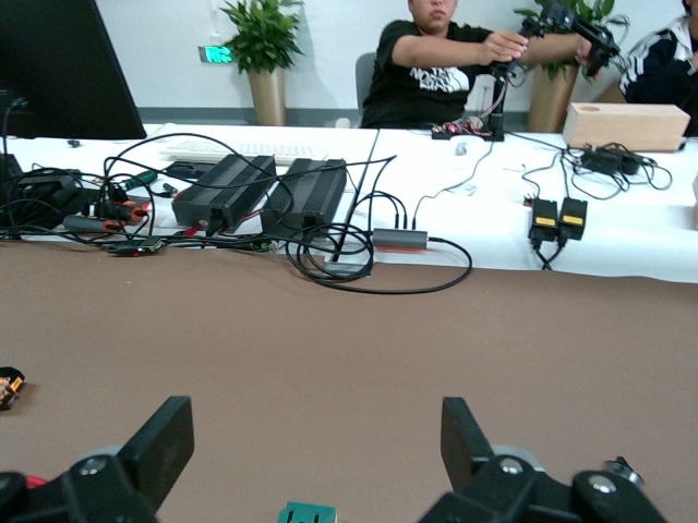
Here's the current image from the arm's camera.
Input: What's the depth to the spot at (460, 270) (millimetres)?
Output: 681 millimetres
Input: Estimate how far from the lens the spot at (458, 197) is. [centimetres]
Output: 90.7 centimetres
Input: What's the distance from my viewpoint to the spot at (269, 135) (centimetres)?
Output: 125.2 centimetres
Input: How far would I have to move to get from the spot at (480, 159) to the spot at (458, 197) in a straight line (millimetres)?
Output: 225 millimetres
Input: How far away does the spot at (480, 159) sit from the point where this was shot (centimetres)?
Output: 106.8 centimetres
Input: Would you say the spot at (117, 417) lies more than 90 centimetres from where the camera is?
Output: No
